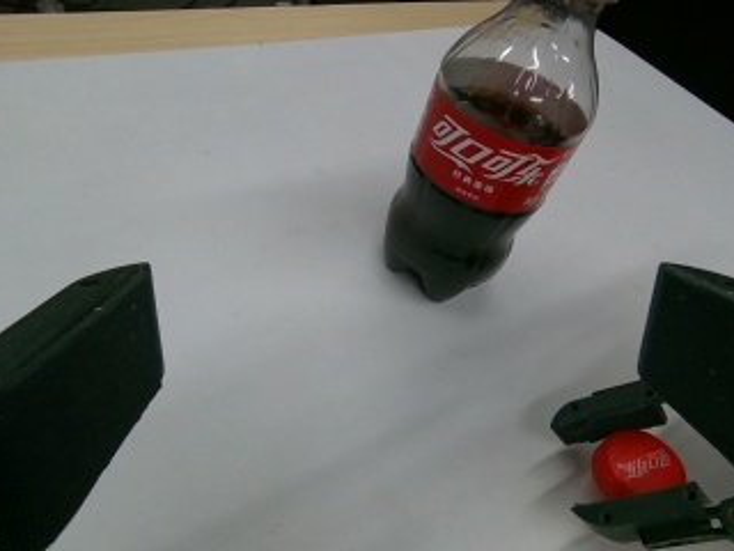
Please determine how far apart the spot at pixel <271, 88> and the spot at pixel <420, 515> are. (Unit: mm)

273

Which is the more distant of the spot at pixel <400, 150> and the spot at pixel <418, 386>?

spot at pixel <400, 150>

From the spot at pixel <347, 251>, how far is the spot at pixel <400, 150>? (Unit: mm)

98

What's the camera depth reading for the spot at pixel <455, 129>? (Unit: mm)

183

